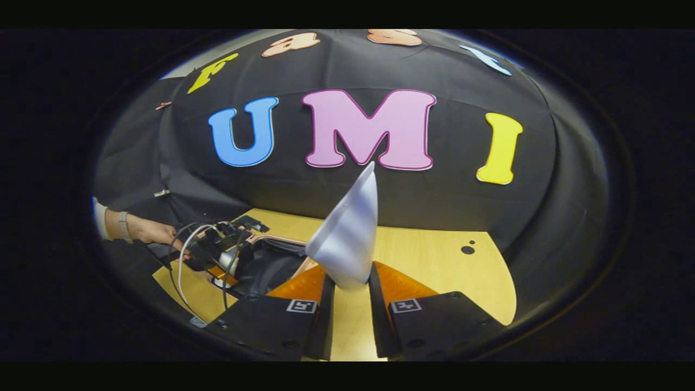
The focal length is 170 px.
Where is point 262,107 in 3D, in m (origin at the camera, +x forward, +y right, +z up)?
(0.349, -0.265, 0.357)

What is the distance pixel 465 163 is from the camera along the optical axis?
0.39m

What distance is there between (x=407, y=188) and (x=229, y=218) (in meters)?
0.78

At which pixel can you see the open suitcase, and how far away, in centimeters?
(271, 260), 44.5 centimeters

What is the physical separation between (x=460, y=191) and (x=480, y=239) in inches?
12.65

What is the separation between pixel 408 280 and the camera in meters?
0.10

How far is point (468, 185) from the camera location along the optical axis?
426 mm

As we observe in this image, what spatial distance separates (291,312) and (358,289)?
2.85 inches

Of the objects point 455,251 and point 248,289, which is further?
point 455,251

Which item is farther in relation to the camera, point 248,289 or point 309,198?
point 309,198

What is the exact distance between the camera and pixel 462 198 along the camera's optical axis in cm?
46.1

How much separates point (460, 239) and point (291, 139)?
75.9cm

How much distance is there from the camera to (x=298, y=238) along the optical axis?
0.59 m

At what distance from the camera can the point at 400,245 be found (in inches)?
21.79

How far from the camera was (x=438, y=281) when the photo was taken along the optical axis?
0.39m

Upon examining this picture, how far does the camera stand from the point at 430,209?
52.7 centimetres

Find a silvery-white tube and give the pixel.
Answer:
(347, 228)

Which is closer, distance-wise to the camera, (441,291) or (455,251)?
(441,291)

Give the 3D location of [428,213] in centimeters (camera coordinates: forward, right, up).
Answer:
(54.1, 28.8, -2.0)
